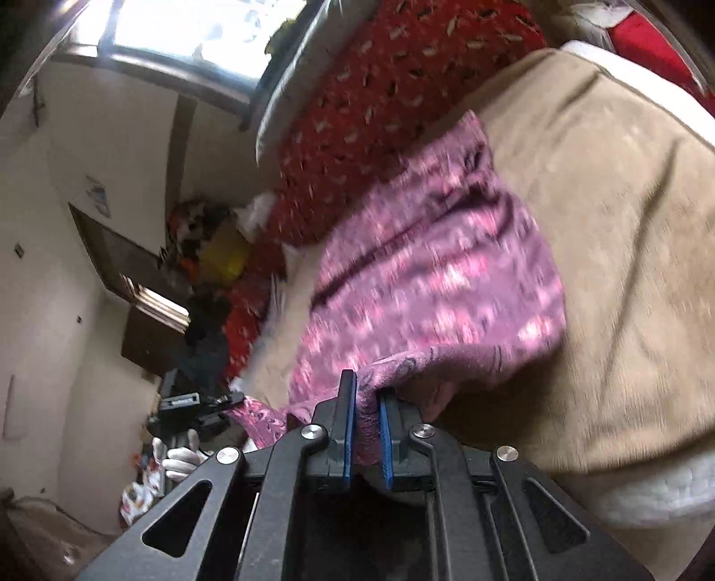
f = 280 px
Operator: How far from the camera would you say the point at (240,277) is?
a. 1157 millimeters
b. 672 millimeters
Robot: a
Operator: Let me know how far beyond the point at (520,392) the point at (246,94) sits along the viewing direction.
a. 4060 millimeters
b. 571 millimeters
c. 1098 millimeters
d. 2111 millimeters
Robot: b
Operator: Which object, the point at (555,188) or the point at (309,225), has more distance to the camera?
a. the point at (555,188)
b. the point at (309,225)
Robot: b
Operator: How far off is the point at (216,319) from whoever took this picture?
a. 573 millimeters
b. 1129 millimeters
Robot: b
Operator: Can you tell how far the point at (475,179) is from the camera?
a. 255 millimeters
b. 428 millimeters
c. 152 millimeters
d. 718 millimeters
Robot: a
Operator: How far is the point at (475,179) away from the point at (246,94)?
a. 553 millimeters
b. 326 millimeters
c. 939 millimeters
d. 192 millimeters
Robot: c
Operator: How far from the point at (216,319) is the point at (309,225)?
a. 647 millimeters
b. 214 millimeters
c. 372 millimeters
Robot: a
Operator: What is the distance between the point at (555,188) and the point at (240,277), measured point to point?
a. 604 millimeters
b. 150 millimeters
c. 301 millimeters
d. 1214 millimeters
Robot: d
